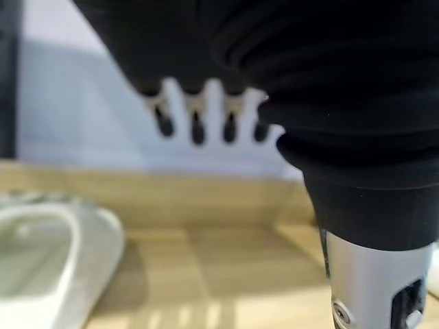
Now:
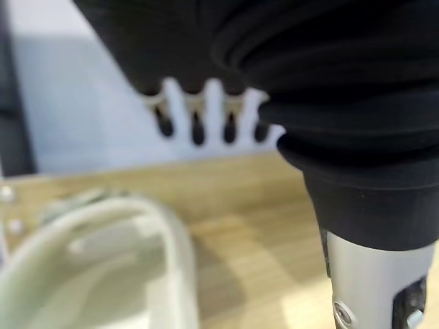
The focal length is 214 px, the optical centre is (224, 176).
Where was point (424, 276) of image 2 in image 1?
on the gripper
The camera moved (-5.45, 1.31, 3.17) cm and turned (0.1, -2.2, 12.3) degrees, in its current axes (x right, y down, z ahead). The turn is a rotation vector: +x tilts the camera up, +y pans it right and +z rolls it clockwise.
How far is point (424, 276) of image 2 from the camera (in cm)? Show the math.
Same point in image 1: it moves with the camera, so can't triangulate
Depth ~ 8.3 cm
